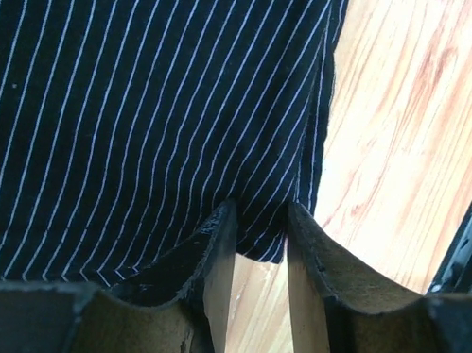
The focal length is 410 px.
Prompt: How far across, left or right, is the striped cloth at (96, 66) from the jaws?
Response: It comes to 4.6 cm left.

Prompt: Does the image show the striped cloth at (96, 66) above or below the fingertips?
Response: In the image, the striped cloth at (96, 66) is above the fingertips.

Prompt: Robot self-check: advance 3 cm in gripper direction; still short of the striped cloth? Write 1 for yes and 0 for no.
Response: 0

